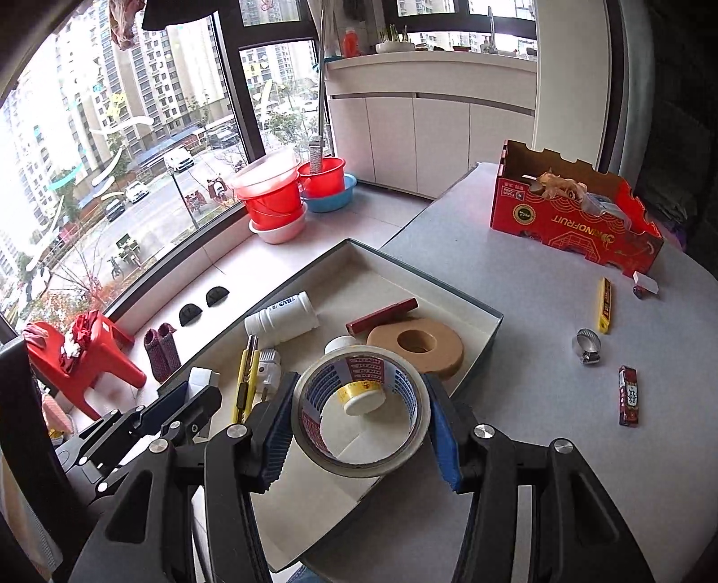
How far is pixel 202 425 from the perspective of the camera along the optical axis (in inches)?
5.52

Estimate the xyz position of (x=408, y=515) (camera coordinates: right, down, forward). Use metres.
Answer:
(0.035, 0.158, 0.165)

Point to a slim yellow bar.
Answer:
[605,305]

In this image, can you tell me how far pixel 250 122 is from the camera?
44.84 inches

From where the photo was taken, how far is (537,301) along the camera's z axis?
0.922 feet

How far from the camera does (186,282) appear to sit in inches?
49.93

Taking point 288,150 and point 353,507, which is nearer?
point 353,507

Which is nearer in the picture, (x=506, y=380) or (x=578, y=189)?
(x=506, y=380)

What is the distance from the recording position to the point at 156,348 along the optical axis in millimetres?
872

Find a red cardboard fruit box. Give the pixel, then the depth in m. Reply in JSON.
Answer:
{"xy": [579, 220], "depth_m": 0.284}

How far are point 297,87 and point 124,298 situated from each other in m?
1.512

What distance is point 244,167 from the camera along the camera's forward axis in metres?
1.323

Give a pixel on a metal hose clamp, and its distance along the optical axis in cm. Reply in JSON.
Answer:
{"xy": [588, 345], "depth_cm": 21.9}

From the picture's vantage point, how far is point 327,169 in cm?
146.5

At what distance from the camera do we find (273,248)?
4.442ft

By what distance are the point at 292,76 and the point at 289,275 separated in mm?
1214

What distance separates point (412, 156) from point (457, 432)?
4.748 ft

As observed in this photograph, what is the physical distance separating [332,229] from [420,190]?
522 mm

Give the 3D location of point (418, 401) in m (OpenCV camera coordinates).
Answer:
(0.021, 0.036, 0.100)

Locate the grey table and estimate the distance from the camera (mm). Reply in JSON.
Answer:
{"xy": [538, 287], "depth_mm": 294}

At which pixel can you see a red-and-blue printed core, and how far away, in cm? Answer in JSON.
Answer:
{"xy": [361, 415], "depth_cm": 22.0}

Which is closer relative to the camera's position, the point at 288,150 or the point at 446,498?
the point at 446,498
